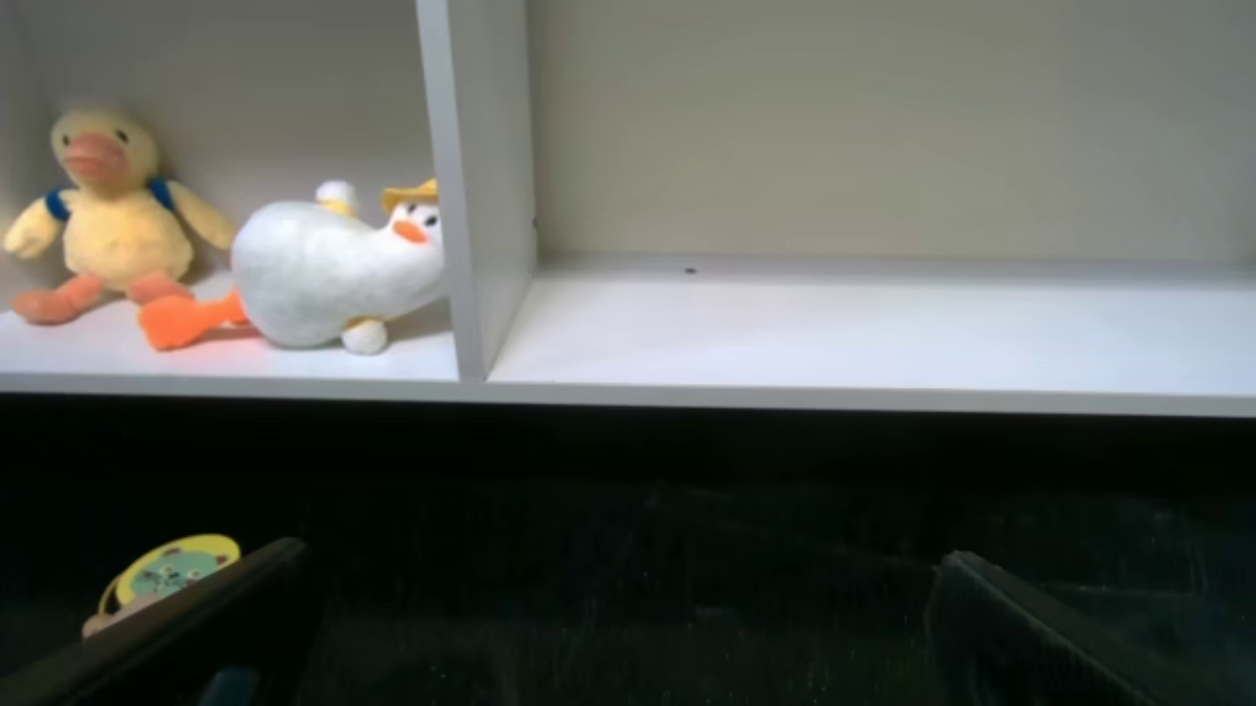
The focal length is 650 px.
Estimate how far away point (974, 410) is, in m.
0.314
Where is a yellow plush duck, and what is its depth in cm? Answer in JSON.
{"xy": [128, 248], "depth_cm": 38.1}
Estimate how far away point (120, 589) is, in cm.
29.7
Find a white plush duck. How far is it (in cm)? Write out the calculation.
Location: (334, 275)
Endpoints: (291, 203), (294, 346)
Apparent size = √((294 − 291)² + (346 − 203)²) = 143 px
Physical size ≈ 7.3 cm
Depth = focal length × physical size / apparent size = 650 × 7.3 / 143 = 33.2 cm
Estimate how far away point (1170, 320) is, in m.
0.380
